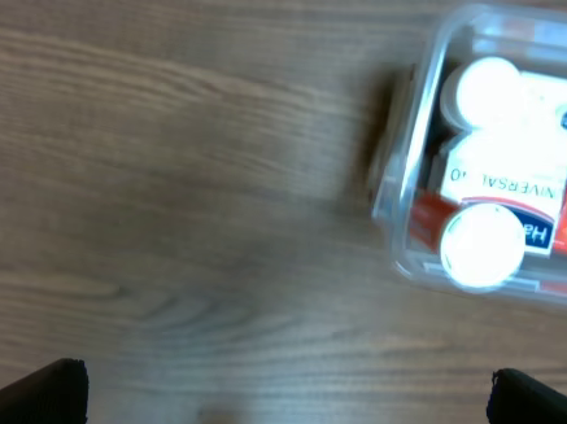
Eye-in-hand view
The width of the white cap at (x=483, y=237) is 3 centimeters.
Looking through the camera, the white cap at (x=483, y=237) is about 16 centimeters away.
